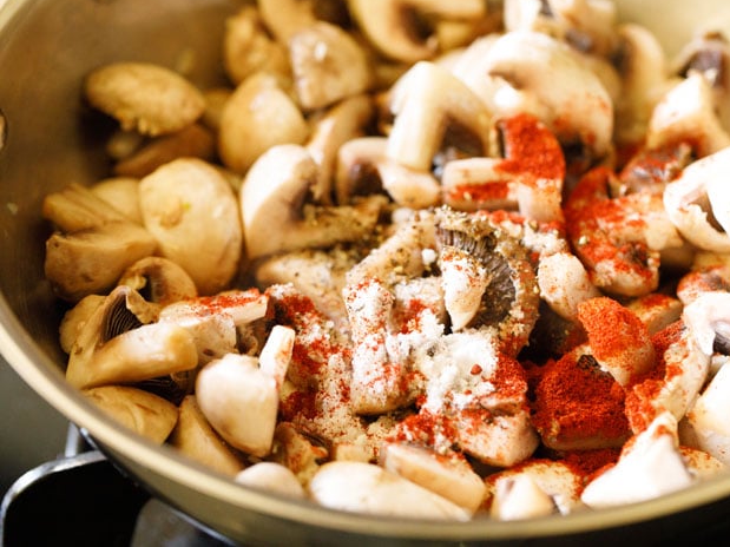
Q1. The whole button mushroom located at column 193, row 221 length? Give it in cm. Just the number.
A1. 4.2

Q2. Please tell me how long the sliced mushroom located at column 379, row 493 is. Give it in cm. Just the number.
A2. 3.9

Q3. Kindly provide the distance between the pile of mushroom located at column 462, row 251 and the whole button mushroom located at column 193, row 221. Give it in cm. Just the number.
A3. 8.5

